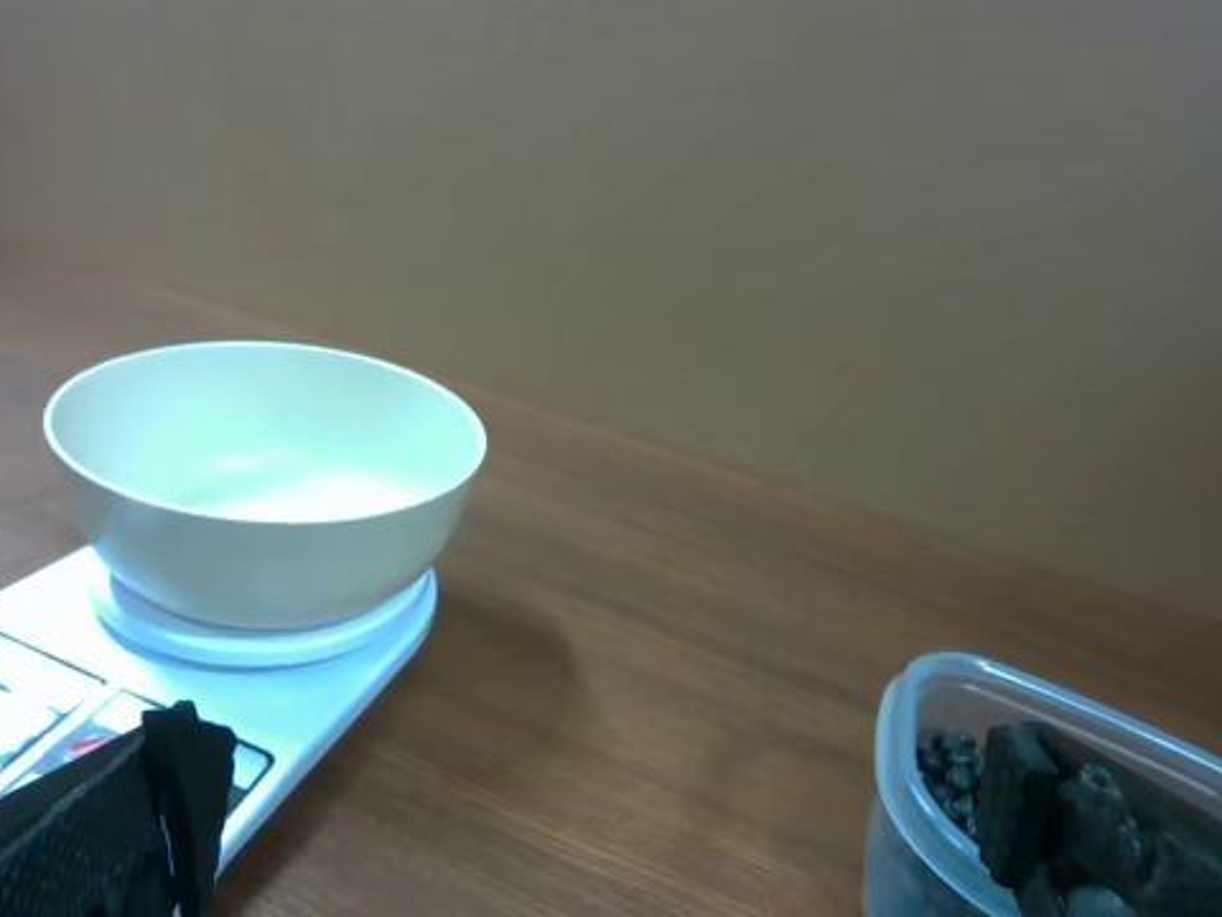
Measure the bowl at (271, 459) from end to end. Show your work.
Physical size ≈ 13.2 cm
Edges: (72, 485), (469, 485)
Apparent size = 469 − 72 = 397 px
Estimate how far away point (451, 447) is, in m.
0.374
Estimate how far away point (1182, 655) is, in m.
0.524
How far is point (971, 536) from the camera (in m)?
0.605
